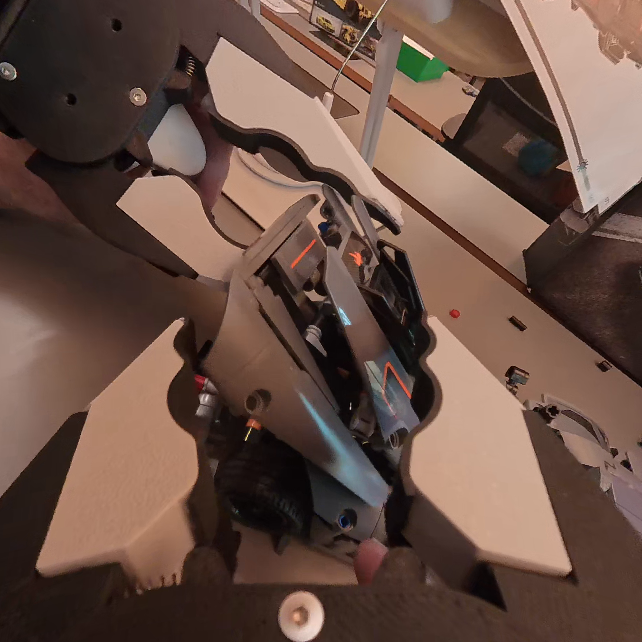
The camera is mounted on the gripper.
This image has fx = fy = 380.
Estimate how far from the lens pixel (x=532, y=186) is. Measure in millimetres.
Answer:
1216
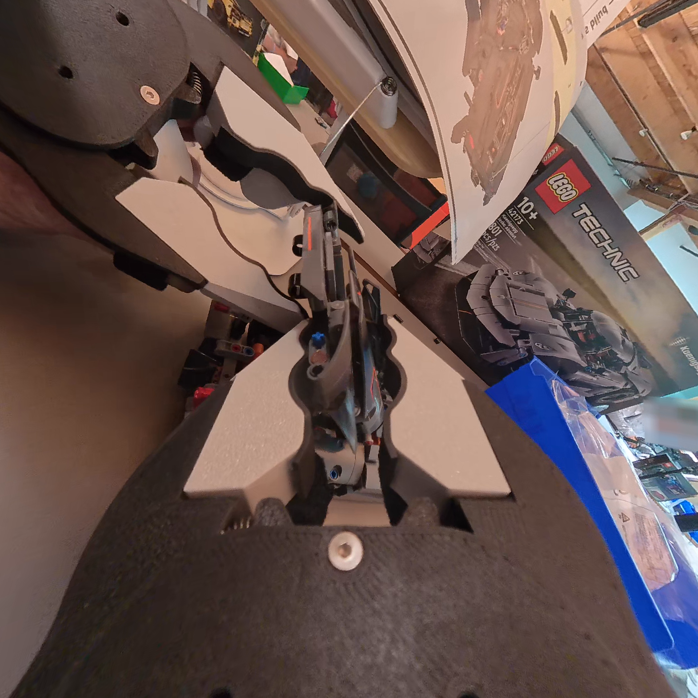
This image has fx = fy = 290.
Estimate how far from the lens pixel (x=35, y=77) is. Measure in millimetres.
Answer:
90
